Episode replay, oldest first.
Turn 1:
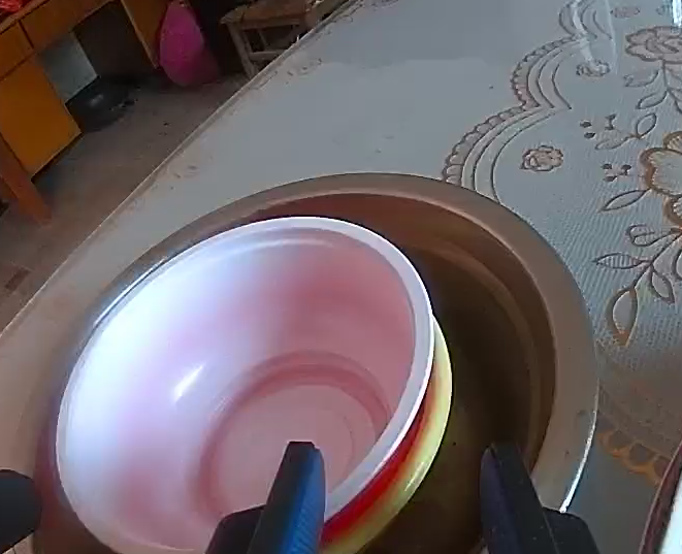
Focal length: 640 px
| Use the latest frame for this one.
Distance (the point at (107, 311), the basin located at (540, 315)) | 14.7 cm |
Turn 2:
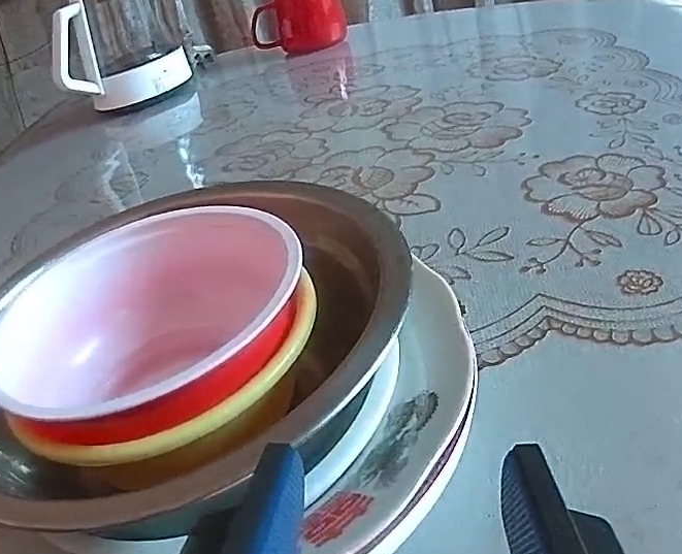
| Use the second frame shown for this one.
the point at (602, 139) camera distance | 40.7 cm |
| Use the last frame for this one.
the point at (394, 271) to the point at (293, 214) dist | 6.9 cm |
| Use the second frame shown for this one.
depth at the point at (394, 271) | 19.2 cm |
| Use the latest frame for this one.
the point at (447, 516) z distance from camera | 19.4 cm |
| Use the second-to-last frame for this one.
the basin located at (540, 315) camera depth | 15.7 cm |
